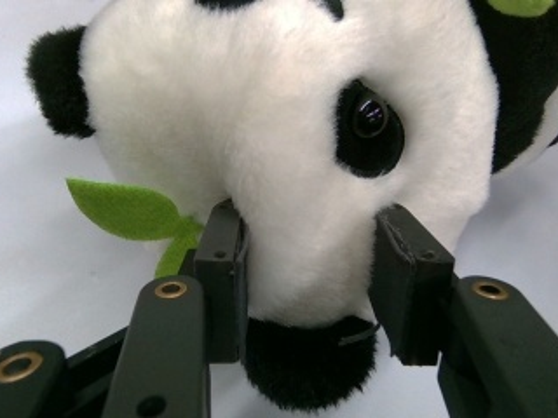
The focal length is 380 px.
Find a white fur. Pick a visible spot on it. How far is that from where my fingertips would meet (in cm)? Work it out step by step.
Where the fingertips would meet: pixel (306, 234), depth: about 11.4 cm
White fur: pixel (215, 84), depth: about 10.0 cm
Forward = object depth - fingertip depth = 10.0 - 11.4 = -1.4 cm
Right of the fingertips: about -2.5 cm
Down from the fingertips: about -4.1 cm
Straight-line distance = sqrt(forward^2 + right^2 + down^2) = sqrt((-1.4)^2 + (-2.5)^2 + (-4.1)^2) = 5.0 cm
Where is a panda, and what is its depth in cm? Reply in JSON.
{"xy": [321, 110], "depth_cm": 9.4}
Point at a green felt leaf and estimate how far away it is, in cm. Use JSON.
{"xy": [131, 211], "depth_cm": 10.0}
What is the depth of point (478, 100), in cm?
10.9
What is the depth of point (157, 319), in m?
0.06
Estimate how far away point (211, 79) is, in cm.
10.0
